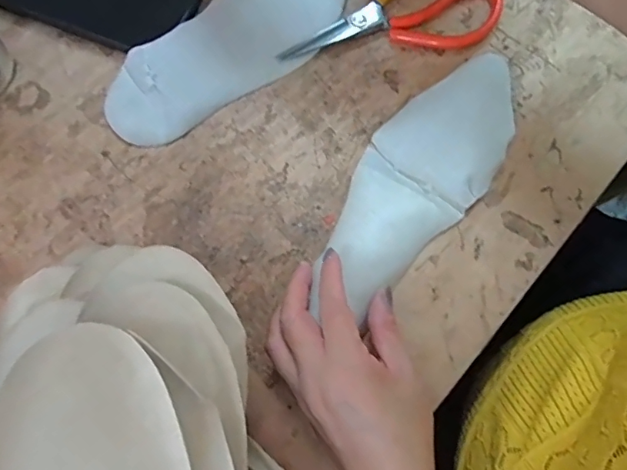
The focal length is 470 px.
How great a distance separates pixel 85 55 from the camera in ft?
1.32

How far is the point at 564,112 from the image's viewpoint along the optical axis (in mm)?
372

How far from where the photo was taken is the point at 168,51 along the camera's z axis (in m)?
0.38

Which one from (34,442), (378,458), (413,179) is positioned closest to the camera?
(34,442)

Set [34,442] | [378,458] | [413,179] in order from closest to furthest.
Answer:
1. [34,442]
2. [378,458]
3. [413,179]

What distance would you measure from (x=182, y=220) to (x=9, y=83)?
0.613 feet

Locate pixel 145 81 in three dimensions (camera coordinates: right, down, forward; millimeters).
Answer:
(-133, -123, 383)

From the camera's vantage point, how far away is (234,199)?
368 millimetres

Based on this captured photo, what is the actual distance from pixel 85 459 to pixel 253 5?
334 mm

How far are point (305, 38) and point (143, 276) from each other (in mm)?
234

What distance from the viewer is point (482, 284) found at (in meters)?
0.34

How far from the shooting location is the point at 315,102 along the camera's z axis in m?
0.38

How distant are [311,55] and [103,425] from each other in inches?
11.91

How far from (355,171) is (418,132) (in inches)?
2.29

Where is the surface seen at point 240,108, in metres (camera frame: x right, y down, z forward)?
(-0.059, -0.103, 0.385)

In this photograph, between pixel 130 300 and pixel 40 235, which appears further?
pixel 40 235

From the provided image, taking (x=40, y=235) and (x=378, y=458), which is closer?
(x=378, y=458)

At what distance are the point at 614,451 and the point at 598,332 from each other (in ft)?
0.41

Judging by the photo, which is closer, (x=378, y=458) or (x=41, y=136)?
(x=378, y=458)

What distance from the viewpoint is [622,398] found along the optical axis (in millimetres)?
234

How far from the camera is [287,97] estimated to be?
0.39m

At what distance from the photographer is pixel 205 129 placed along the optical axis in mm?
383

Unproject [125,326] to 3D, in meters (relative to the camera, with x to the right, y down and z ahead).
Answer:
(-0.103, 0.050, 0.269)
